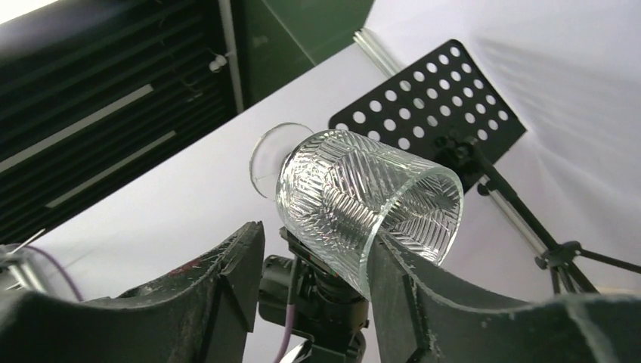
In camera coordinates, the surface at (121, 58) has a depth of 1.85 metres.
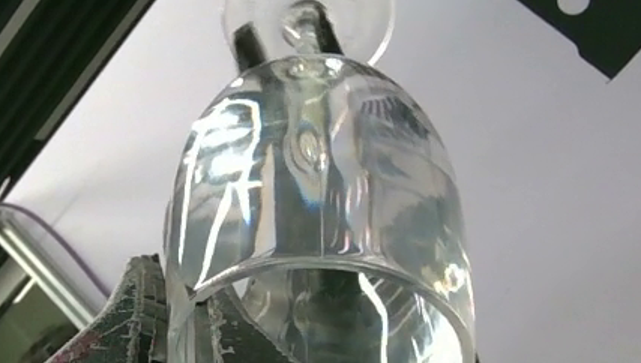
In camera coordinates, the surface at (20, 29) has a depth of 2.40 metres.
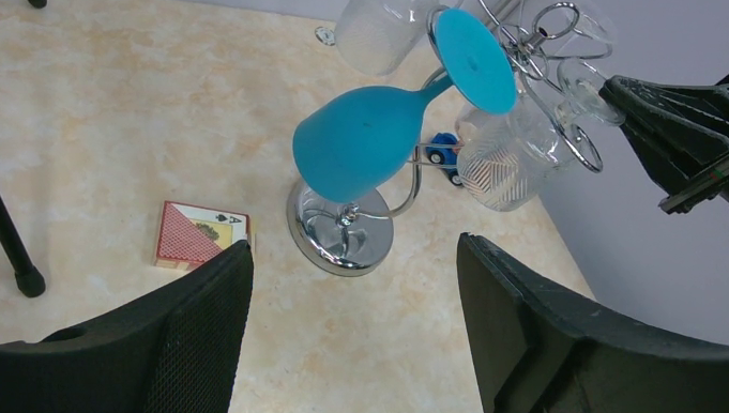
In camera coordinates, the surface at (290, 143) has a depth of 0.62 metres.
